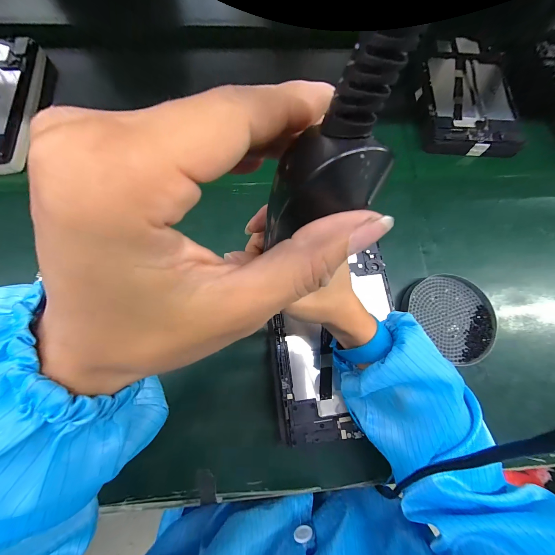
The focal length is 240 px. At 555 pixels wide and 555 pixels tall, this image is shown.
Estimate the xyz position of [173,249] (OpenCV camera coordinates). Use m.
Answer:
(-0.028, -0.007, 0.065)

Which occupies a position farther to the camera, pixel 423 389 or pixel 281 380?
pixel 281 380

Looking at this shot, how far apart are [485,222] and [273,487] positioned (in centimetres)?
45.8

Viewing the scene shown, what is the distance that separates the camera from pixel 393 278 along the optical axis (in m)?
0.340

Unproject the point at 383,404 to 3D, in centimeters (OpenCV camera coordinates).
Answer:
(9.7, 11.6, 22.4)

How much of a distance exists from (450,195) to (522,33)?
748 millimetres

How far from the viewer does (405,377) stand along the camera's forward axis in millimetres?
185

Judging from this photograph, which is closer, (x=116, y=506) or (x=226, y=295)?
(x=226, y=295)

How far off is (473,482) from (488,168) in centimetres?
43.0

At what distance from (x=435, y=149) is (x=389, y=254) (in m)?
0.202

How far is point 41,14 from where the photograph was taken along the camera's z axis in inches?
22.94

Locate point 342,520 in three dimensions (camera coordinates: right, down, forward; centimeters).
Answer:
(6.4, 23.8, 23.9)

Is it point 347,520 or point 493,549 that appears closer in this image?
point 493,549

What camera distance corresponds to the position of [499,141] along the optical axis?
14.56 inches

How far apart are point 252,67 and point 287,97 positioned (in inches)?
36.99

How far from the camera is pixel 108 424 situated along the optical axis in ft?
0.310

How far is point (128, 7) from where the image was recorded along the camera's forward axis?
0.631 m

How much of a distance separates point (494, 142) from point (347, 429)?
46.3cm

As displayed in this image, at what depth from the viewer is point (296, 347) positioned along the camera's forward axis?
0.374 m

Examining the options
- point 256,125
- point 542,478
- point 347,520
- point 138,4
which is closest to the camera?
point 256,125

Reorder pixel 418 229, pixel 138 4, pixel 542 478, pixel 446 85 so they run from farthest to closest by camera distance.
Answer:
pixel 138 4, pixel 542 478, pixel 446 85, pixel 418 229

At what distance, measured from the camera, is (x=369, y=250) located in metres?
0.318

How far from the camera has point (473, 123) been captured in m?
0.379
